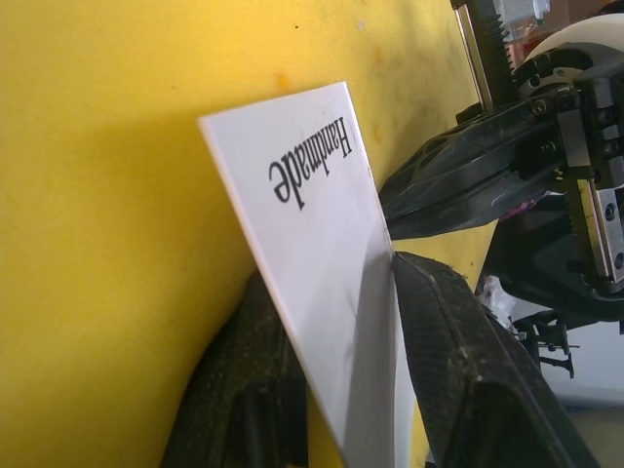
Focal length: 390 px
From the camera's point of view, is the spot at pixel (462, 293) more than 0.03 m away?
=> Yes
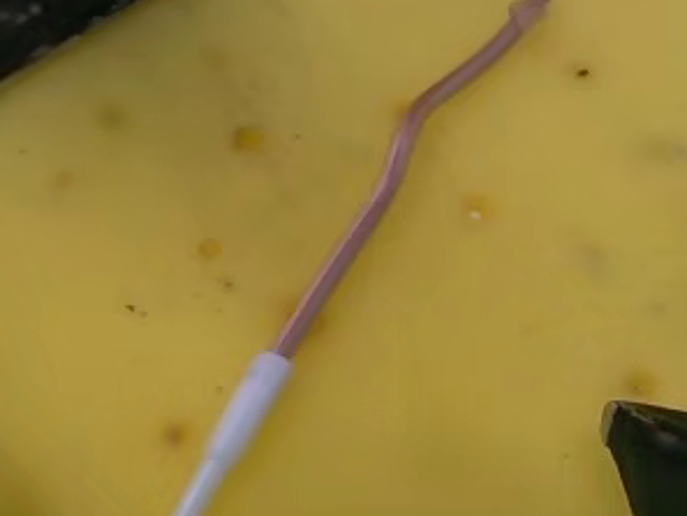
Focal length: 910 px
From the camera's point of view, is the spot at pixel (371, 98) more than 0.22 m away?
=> No
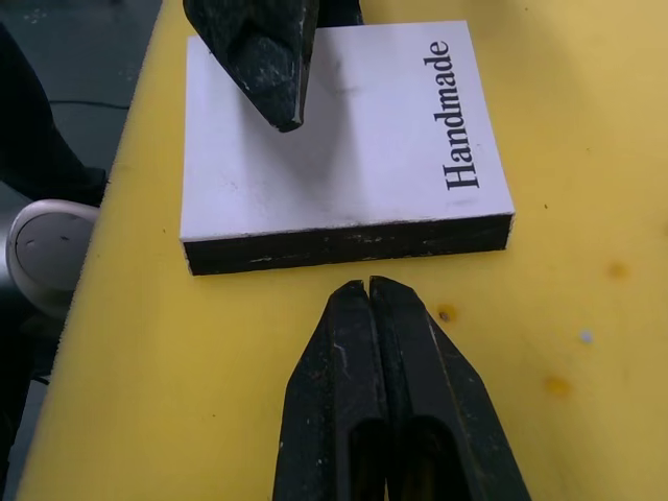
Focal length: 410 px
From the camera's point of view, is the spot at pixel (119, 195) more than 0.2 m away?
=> No
